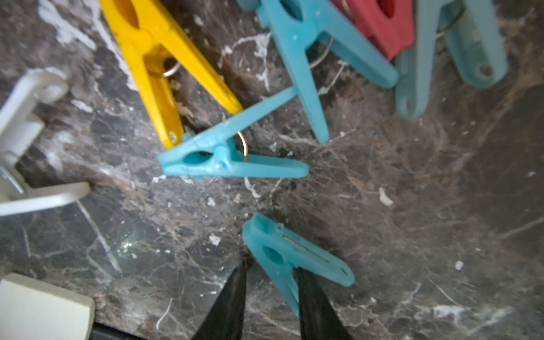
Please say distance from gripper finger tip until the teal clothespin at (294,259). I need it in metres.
Something like 0.022m.
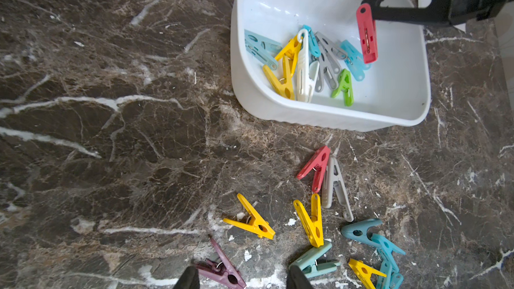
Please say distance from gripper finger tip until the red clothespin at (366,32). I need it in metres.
Something like 0.261m.
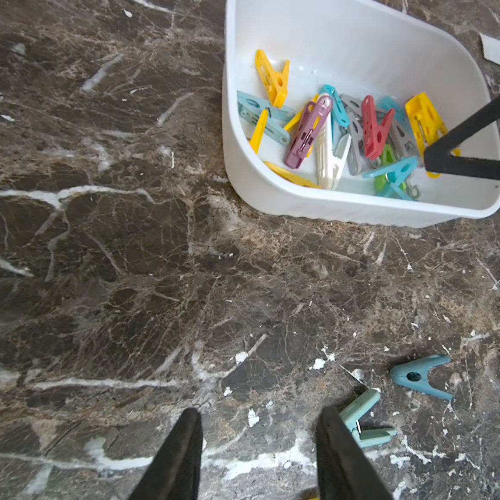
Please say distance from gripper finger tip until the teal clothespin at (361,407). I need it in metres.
Something like 0.154m.
